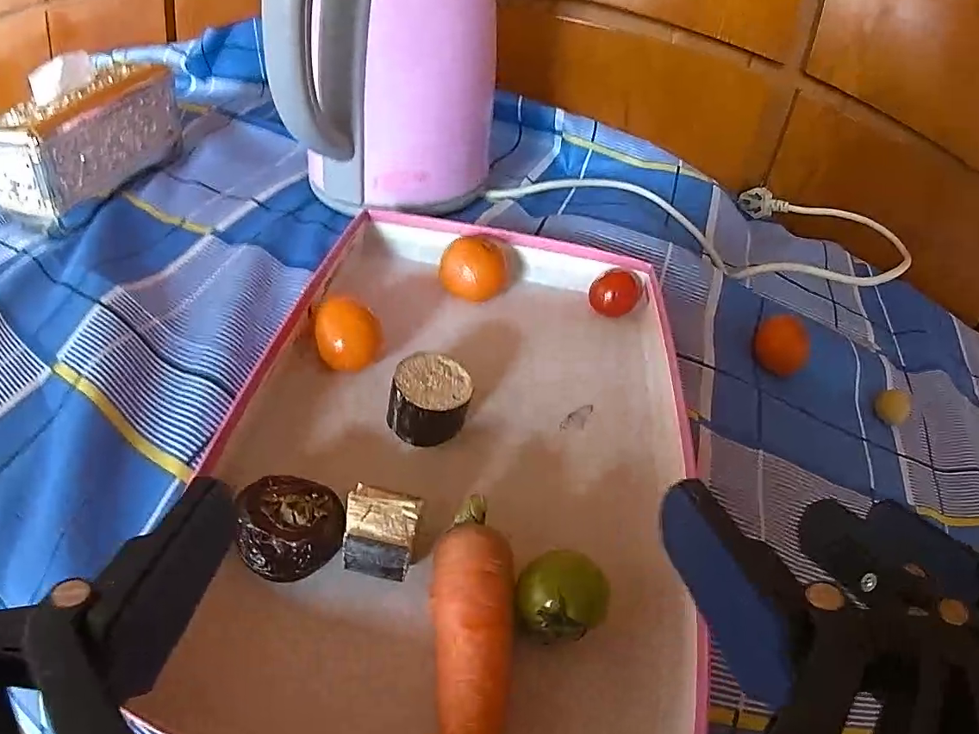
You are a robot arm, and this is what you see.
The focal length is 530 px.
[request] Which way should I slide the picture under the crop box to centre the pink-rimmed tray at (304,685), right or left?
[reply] Right
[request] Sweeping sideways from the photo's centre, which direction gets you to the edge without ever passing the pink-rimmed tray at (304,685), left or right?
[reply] Right
